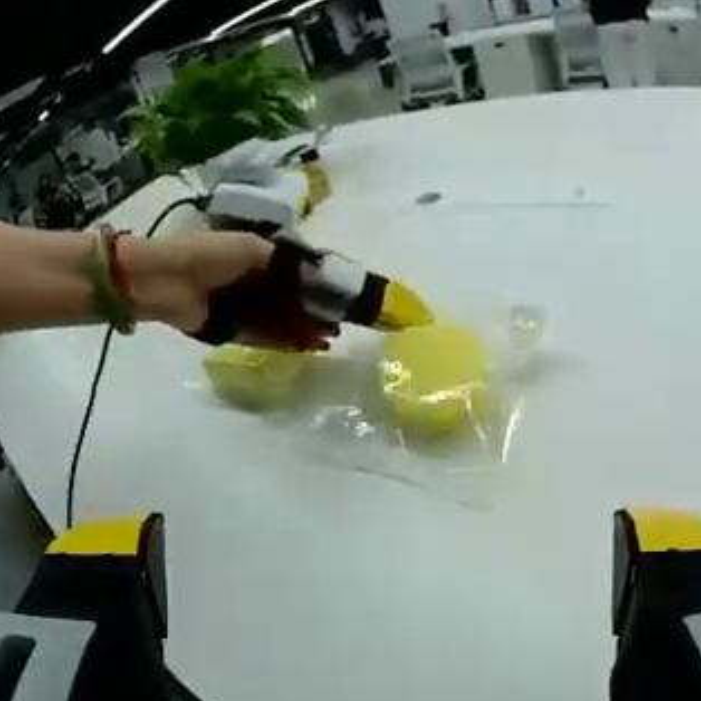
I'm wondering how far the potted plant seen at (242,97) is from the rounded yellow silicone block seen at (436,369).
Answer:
Straight line: 0.72m.
